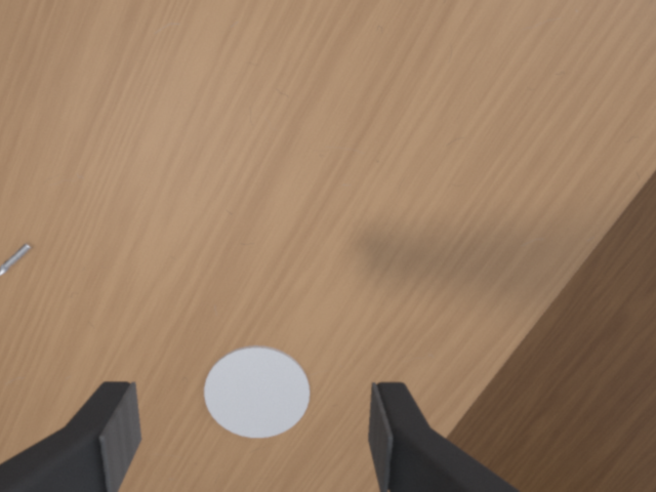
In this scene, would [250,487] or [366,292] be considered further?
[250,487]

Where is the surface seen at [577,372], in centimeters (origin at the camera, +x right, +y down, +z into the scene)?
(61.0, 31.1, 114.8)

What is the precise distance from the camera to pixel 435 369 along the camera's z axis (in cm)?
40.4

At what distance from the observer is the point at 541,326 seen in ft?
3.610

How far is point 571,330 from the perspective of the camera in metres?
1.110

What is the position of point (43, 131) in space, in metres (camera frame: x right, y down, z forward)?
(-0.210, -0.084, 0.317)

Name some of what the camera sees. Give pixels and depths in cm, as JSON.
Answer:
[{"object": "coaster", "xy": [256, 392], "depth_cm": 39.2}]

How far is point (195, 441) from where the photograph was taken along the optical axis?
1.337 ft

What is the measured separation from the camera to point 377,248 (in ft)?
1.200

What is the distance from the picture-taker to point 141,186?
1.098 feet

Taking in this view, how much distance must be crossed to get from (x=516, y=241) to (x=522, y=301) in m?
0.055

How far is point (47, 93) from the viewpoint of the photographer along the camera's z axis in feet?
1.015

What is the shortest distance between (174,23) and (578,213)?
338 mm

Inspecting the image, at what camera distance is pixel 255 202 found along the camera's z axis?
34.6 centimetres

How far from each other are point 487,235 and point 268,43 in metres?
0.224

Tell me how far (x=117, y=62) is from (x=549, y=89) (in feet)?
1.026
